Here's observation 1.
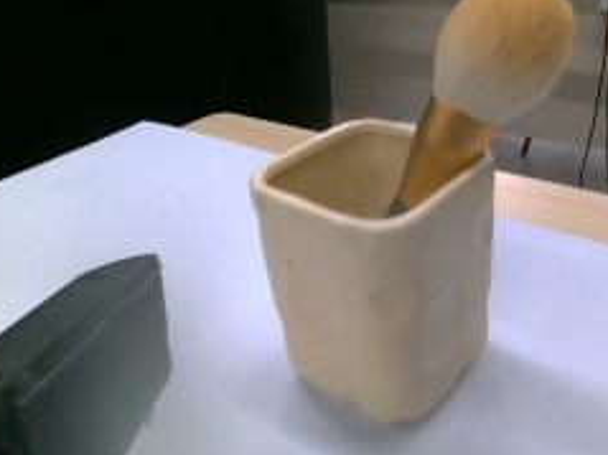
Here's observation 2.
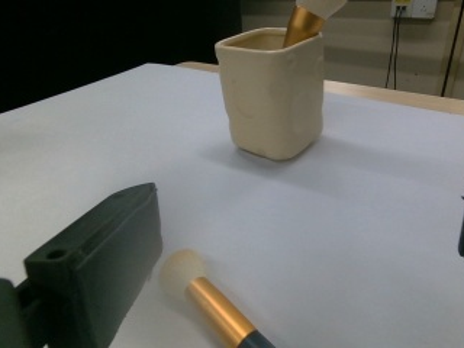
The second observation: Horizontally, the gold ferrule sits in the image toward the right.
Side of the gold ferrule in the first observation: right.
